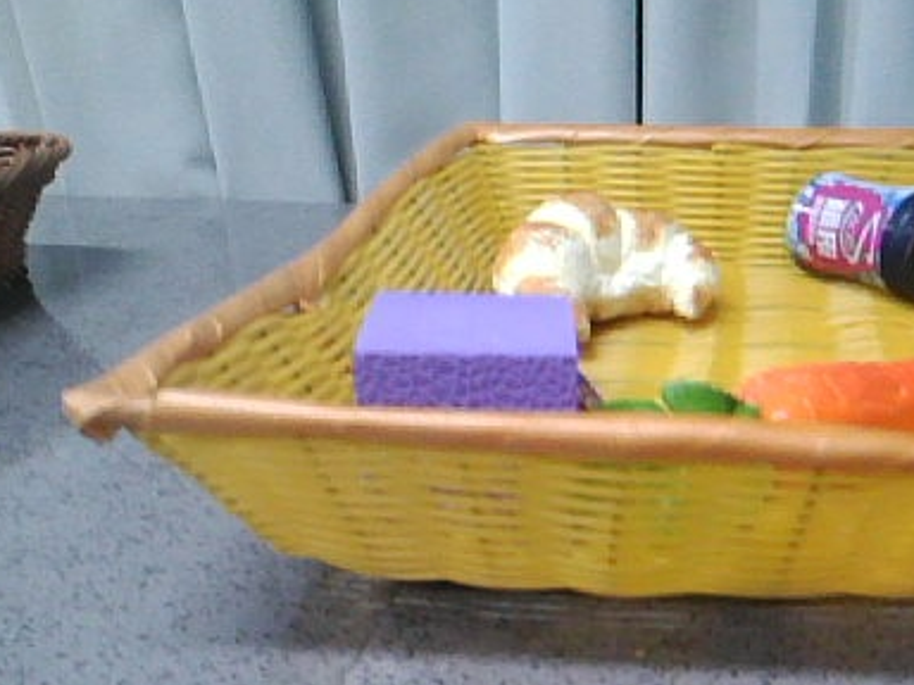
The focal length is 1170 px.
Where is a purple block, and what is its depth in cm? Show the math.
Pixel: (434, 348)
Edge pixels: (355, 347), (576, 353)
Size in the image = √((576 − 355)² + (353 − 347)²) = 221 px
True size ≈ 5.9 cm
Distance from the camera = focal length × true size ÷ size in the image = 1170 × 5.9 ÷ 221 = 31.2 cm
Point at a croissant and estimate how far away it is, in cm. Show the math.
Pixel: (624, 260)
Edge pixels: (526, 219), (689, 317)
Size in the image = √((689 − 526)² + (317 − 219)²) = 190 px
True size ≈ 8.3 cm
Distance from the camera = focal length × true size ÷ size in the image = 1170 × 8.3 ÷ 190 = 51.1 cm
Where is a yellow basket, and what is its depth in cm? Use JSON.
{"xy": [593, 503], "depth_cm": 28.2}
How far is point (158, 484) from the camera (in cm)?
41.3
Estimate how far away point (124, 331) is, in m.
0.555
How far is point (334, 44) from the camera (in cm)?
74.7
